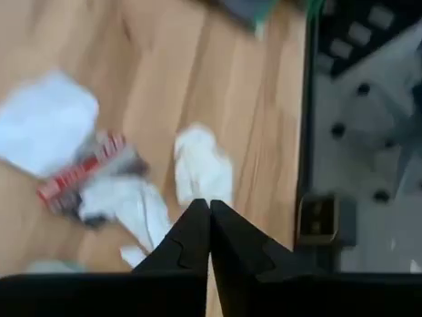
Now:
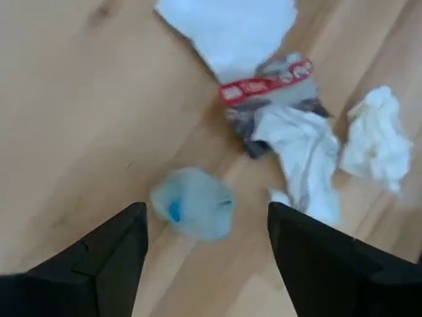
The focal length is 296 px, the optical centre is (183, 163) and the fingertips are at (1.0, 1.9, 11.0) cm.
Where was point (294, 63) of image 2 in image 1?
[103, 142]
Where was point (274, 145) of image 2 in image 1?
[108, 212]
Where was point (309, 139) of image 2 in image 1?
[136, 196]
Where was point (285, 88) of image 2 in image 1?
[103, 165]
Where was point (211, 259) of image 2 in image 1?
out of view
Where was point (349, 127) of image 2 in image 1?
[175, 168]
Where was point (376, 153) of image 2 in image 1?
[199, 182]
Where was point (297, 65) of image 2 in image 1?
[107, 143]
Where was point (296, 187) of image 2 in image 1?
[144, 237]
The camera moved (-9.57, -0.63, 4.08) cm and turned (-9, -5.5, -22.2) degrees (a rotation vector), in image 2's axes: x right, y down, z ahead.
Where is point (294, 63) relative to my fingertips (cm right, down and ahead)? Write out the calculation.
Same point in image 1: (103, 142)
Lens distortion: small
With the camera's turn undone = (103, 142) rotated by (9, 5.5, 22.2) degrees = (153, 72)
Disparity in x = 153 - 294 = -141 px
Pixels from centre = 153 - 183 = -30 px
Depth = (focal length × move right - pixels from centre × move ahead) / disparity = (296 × (-9.57) - (-30) × 4.08) / (-141) = (-2832.72 - (-122.4)) / (-141) = -2710.32 / (-141) = 19.2 cm
Right of the camera ≈ 7.3 cm
Down from the camera ≈ -6.6 cm
Offset = (right, down, depth) - fingertips = (7.3, -6.6, 19.2) - (1.0, 1.9, 11.0) = (6.3, -8.5, 8.2) cm
Would closing now pinch that exact spot? no
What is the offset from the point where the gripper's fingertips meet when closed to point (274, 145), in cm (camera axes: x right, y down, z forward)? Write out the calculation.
Same point in image 1: (108, 212)
Lens distortion: small
With the camera's turn undone = (108, 212) rotated by (9, 5.5, 22.2) degrees = (134, 140)
Disparity in x = 134 - 274 = -140 px
Pixels from centre = 134 - 183 = -49 px
Depth = (focal length × move right - pixels from centre × move ahead) / disparity = (296 × (-9.57) - (-49) × 4.08) / (-140) = (-2832.72 - (-199.92)) / (-140) = -2632.8 / (-140) = 18.8 cm
Right of the camera = (x - centre x) × depth / focal length = (274 - 183) × 18.8 / 296 = 5.8 cm
Down from the camera = (y - centre y) × depth / focal length = (145 - 163) × 18.8 / 296 = -1.1 cm
Offset = (right, down, depth) - fingertips = (5.8, -1.1, 18.8) - (1.0, 1.9, 11.0) = (4.8, -3.0, 7.8) cm
Would closing now pinch that exact spot? no
